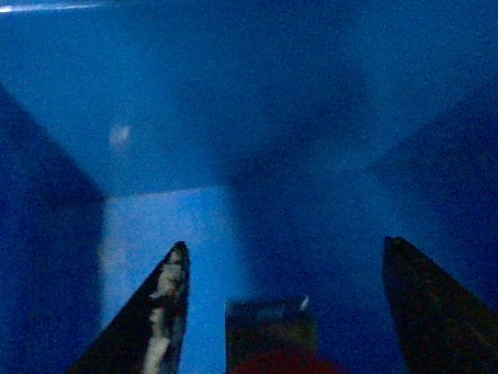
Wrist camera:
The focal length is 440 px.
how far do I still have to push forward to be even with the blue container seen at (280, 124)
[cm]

22 centimeters along the approach axis.

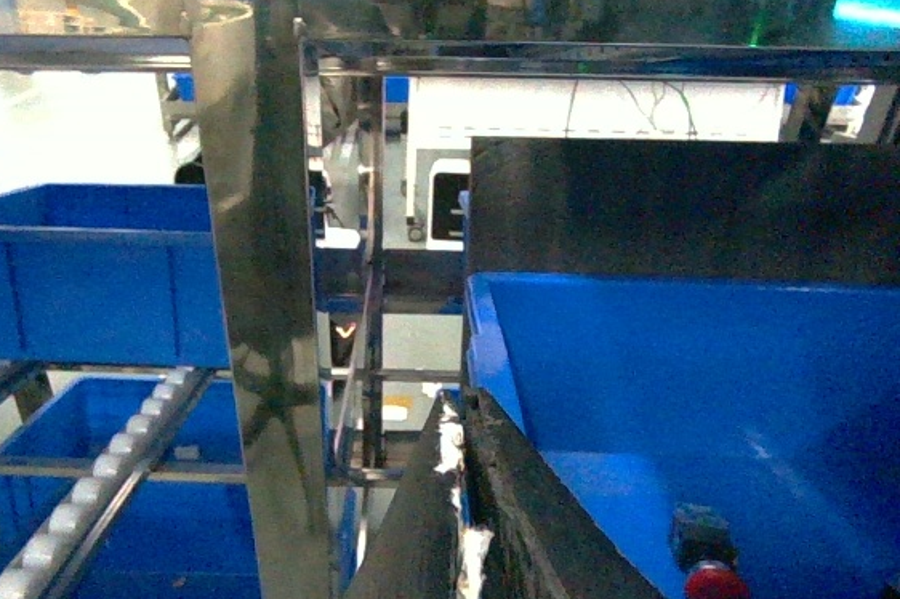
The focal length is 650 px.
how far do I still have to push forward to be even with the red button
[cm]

17 centimeters along the approach axis.

